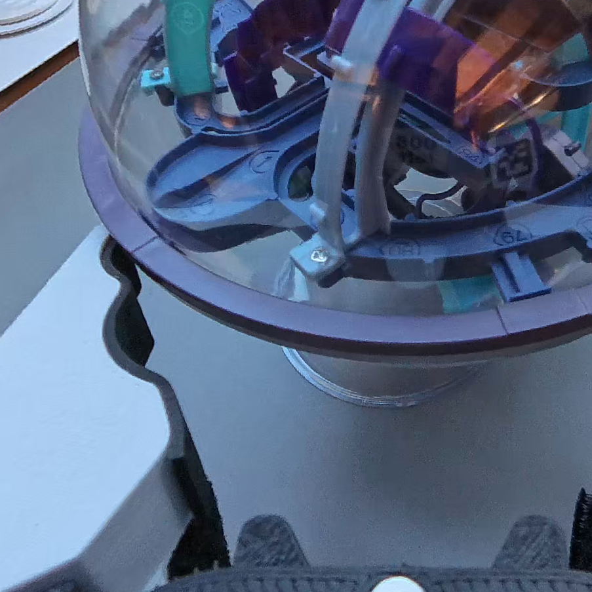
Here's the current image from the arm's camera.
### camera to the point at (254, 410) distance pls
228 mm.

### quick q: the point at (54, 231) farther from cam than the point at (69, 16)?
No.

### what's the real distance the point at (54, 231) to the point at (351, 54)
Looks like 275 mm.

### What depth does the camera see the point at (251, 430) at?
It's about 223 mm away.

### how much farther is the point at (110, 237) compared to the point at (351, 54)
About 43 mm.

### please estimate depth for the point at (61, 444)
Maybe 81 mm.

